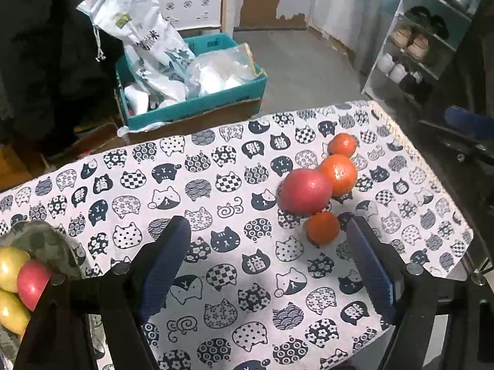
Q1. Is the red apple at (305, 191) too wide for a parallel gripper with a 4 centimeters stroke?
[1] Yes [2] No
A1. 1

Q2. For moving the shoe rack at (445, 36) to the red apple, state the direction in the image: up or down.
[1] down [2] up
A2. 1

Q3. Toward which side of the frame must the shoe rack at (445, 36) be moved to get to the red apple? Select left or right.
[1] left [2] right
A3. 1

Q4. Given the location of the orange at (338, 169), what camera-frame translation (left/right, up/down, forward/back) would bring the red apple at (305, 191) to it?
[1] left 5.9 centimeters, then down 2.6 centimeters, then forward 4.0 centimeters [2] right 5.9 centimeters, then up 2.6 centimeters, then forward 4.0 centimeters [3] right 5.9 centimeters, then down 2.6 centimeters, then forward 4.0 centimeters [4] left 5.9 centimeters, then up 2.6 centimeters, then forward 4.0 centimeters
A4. 2

